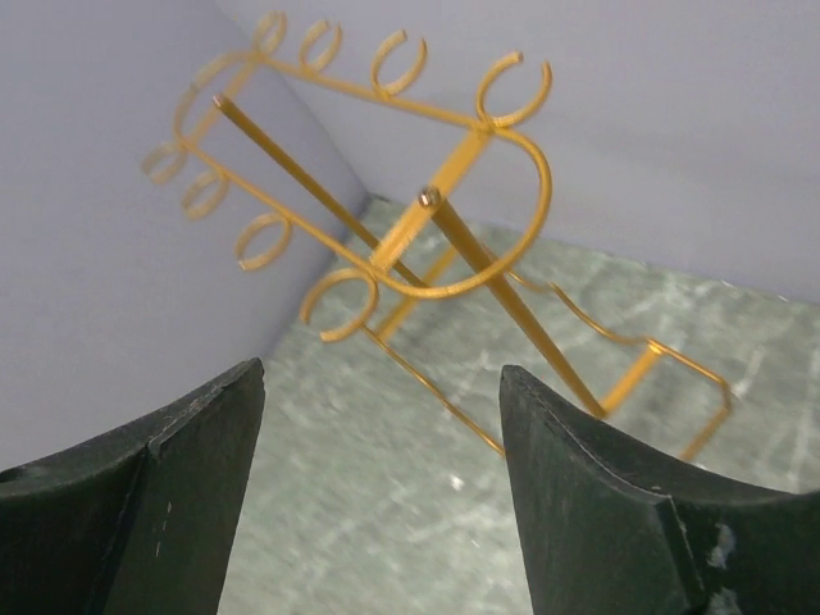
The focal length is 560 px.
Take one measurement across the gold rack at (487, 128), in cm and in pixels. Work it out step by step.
True size ≈ 59.3 cm
Opposite edges: (254, 40), (705, 442)
Size in the image = √((705 − 254)² + (442 − 40)²) = 604 px
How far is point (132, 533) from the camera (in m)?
0.078
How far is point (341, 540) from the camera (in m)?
0.551
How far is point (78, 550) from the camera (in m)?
0.065
